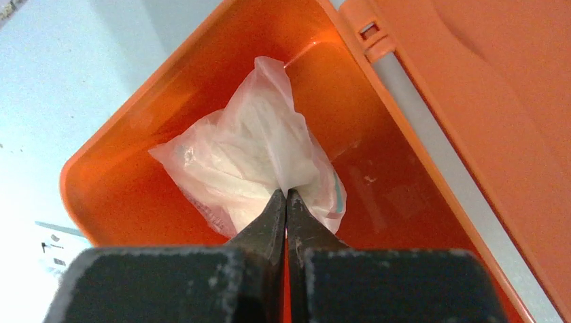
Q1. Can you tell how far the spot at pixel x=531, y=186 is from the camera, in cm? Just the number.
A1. 10

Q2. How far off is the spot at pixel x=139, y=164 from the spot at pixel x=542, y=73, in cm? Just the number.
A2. 20

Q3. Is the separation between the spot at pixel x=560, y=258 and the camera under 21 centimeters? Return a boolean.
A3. true

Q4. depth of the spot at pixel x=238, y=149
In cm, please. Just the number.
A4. 14

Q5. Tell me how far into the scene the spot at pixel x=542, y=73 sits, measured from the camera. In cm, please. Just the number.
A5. 10

